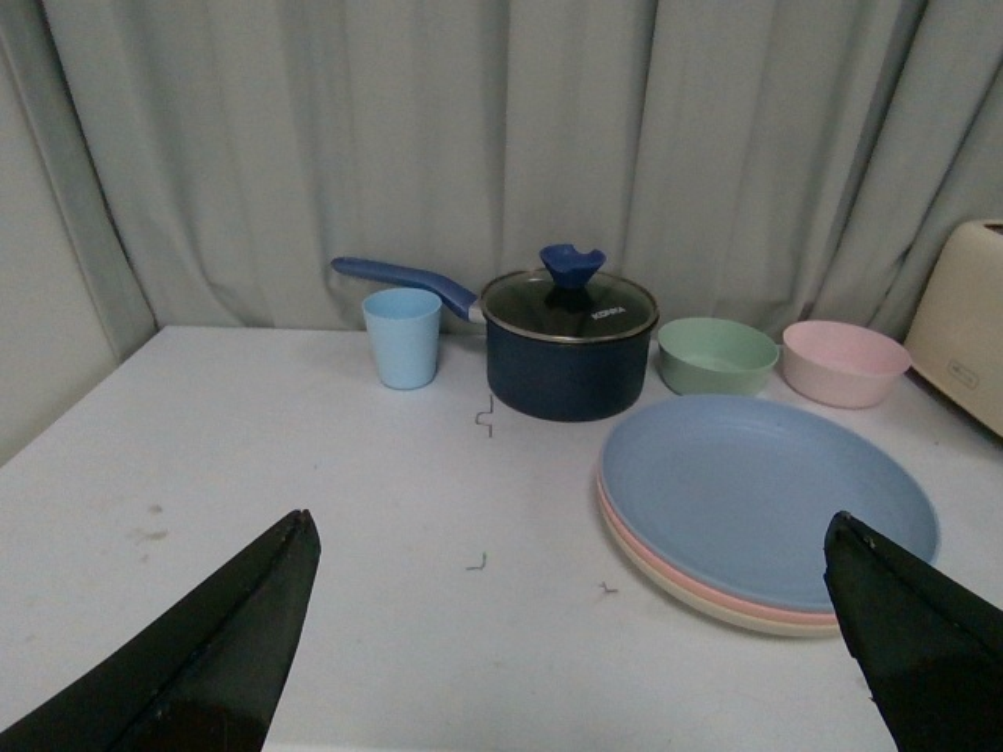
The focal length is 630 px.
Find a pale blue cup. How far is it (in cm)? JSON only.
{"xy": [401, 314], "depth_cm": 63.2}
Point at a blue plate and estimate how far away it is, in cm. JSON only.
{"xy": [729, 484], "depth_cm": 49.0}
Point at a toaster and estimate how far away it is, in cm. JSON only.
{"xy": [956, 332], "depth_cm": 60.2}
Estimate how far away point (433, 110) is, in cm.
57.3
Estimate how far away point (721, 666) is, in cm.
36.2
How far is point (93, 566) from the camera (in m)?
0.42
